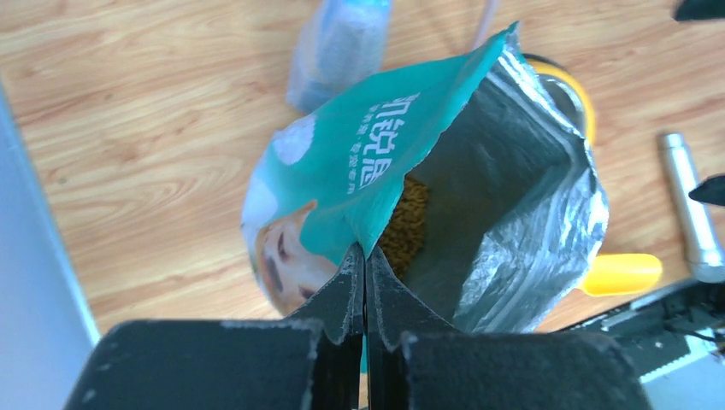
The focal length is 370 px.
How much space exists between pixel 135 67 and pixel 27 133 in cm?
15.1

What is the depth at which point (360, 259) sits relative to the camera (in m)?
0.127

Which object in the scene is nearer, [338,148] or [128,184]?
[338,148]

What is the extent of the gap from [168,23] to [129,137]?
0.504ft

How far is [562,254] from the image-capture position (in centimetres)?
18.2

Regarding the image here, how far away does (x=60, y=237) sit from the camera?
458mm

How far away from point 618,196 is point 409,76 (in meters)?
0.516

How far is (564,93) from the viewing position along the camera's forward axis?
19.73 inches

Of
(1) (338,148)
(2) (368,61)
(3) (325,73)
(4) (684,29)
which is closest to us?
(1) (338,148)

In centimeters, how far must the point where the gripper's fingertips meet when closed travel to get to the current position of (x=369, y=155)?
5.4

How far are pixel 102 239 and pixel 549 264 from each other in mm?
511

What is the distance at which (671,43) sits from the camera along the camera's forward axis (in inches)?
22.32

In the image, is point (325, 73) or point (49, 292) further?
point (49, 292)

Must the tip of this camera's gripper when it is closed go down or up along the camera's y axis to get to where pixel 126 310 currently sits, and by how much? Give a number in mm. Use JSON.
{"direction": "down", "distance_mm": 113}

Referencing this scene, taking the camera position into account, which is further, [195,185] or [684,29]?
[684,29]

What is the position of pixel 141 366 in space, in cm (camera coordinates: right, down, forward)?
(-1.9, 1.3, 3.1)

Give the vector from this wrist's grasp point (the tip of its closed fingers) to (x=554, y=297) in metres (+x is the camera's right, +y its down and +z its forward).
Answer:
(0.093, 0.026, 0.032)

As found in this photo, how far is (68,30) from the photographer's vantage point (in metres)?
0.448

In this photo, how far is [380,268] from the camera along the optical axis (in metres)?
0.117

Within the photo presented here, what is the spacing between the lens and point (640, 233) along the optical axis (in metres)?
0.572

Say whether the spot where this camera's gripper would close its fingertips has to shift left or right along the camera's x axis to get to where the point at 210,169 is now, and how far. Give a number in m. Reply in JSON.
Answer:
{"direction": "left", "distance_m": 0.204}

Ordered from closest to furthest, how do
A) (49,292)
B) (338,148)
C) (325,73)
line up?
(338,148) < (325,73) < (49,292)

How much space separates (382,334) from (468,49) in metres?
0.535

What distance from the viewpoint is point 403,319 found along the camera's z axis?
3.12 inches

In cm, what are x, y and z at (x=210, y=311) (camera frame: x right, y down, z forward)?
(-20.9, 13.5, 48.5)

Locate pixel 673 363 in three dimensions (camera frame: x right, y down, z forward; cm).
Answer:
(48.6, 24.8, 58.4)

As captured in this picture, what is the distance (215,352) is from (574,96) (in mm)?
575
